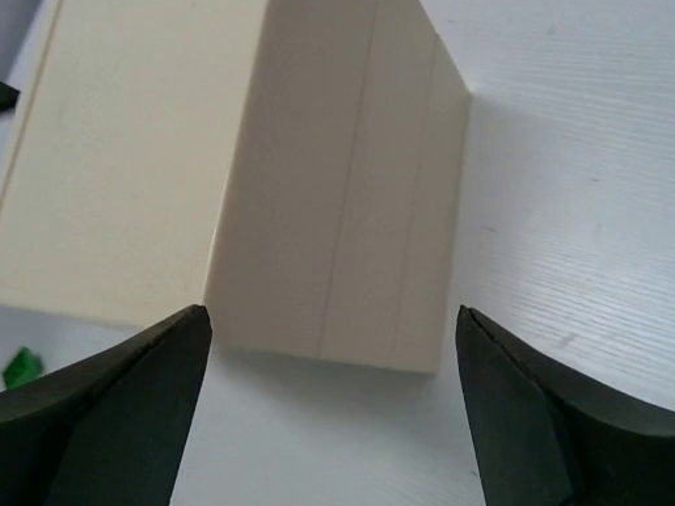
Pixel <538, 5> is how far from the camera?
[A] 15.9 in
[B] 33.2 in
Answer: A
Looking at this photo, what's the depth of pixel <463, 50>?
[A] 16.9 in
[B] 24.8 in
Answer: A
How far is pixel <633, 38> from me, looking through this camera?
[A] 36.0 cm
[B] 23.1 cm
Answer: A
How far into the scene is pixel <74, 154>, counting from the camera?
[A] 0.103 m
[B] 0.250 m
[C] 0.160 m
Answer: B
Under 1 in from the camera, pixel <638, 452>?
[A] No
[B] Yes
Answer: A
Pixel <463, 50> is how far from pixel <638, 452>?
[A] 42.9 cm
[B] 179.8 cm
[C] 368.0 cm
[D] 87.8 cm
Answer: A
